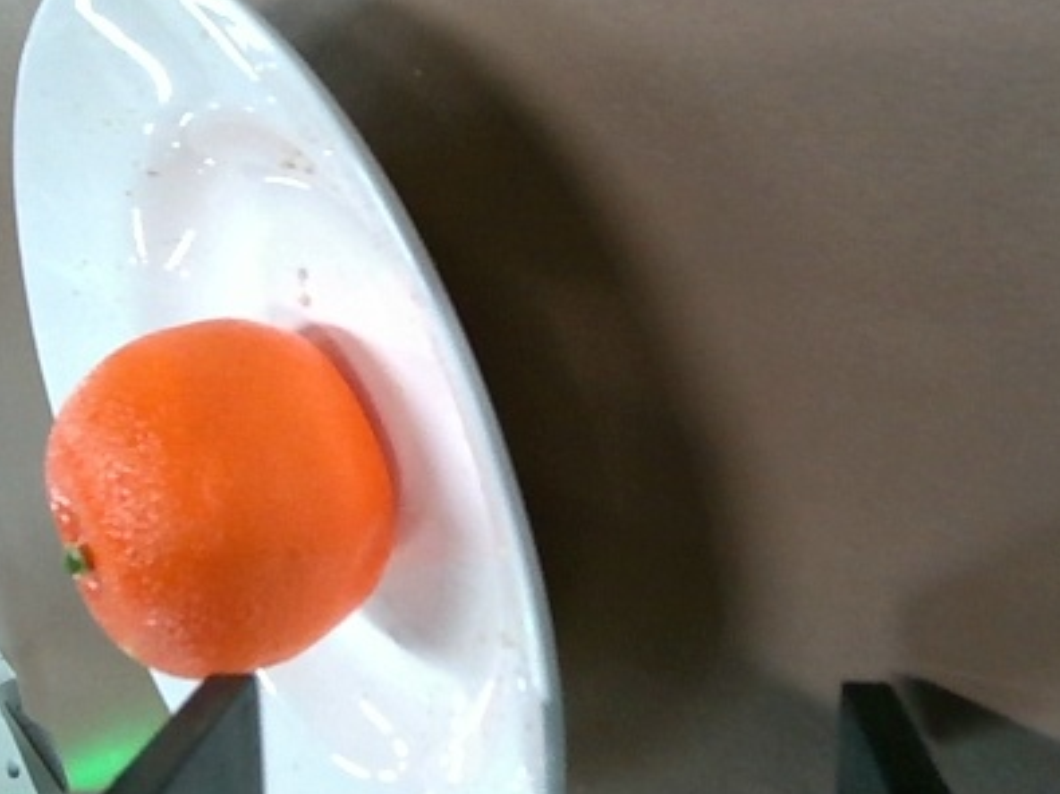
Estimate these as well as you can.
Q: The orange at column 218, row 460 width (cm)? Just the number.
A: 6.2
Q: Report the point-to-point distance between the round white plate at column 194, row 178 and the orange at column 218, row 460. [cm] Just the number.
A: 8.1
